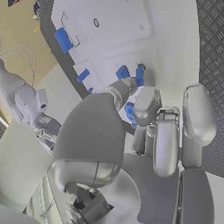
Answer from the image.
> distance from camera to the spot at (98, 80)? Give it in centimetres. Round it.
About 27 centimetres.
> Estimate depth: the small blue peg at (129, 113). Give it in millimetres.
About 237 millimetres.
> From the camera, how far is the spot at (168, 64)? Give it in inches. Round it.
About 4 inches.
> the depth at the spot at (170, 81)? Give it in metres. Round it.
About 0.11 metres.
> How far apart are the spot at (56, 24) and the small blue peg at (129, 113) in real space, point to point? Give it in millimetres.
About 335 millimetres.
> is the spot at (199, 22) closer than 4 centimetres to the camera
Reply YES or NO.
NO.
